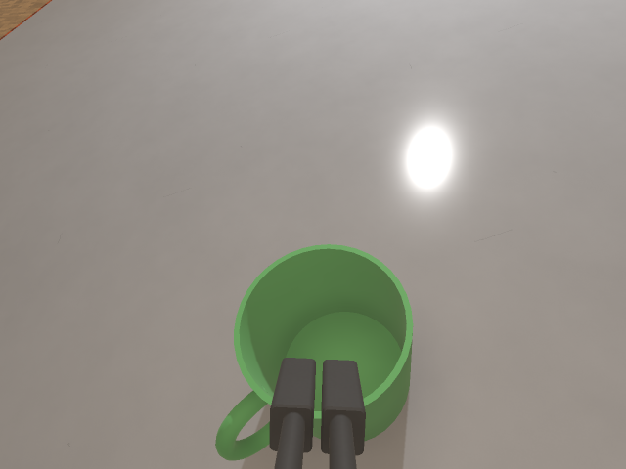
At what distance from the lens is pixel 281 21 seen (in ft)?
1.918

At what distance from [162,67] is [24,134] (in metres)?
0.217

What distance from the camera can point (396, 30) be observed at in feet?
1.656

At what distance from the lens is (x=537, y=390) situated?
236mm

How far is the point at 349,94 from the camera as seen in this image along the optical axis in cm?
44.6

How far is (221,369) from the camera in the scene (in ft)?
0.930

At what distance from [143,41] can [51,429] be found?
600 millimetres

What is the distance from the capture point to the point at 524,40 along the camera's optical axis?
0.439m

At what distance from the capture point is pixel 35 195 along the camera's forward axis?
1.480 feet

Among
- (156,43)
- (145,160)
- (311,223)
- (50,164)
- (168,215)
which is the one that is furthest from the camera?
(156,43)

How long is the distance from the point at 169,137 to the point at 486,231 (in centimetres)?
37.5

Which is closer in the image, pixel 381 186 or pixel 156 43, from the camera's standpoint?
pixel 381 186

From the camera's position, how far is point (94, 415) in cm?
28.2

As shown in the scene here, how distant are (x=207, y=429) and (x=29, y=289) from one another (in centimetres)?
24.3

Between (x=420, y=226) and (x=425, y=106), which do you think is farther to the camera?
(x=425, y=106)

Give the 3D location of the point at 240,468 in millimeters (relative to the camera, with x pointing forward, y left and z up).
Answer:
(243, 47, -151)

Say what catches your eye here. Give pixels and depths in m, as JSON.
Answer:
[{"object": "mug", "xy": [321, 325], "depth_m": 0.284}]

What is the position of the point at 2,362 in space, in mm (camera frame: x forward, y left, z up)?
(325, 268, -111)
